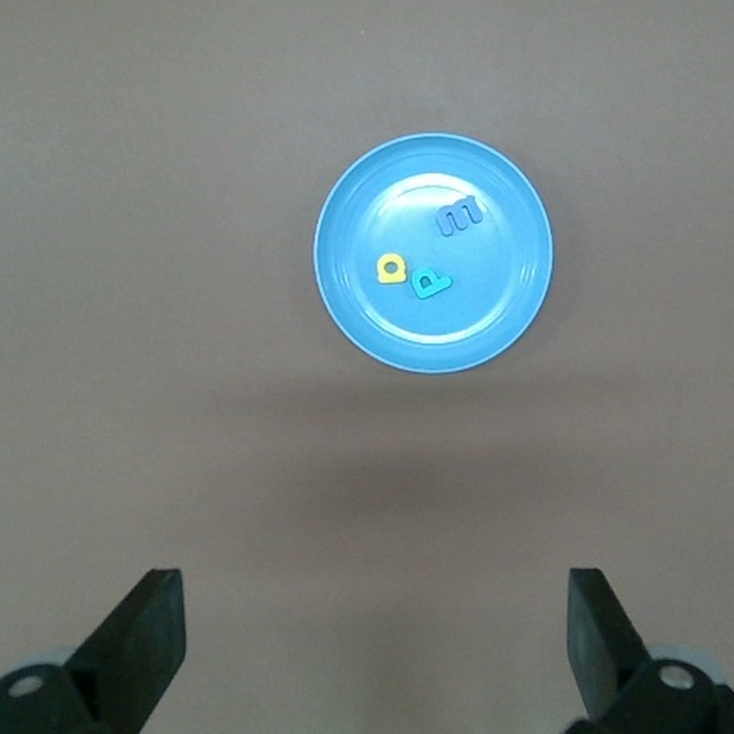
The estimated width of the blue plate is 0.195 m.
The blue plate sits 0.555 m from the camera.
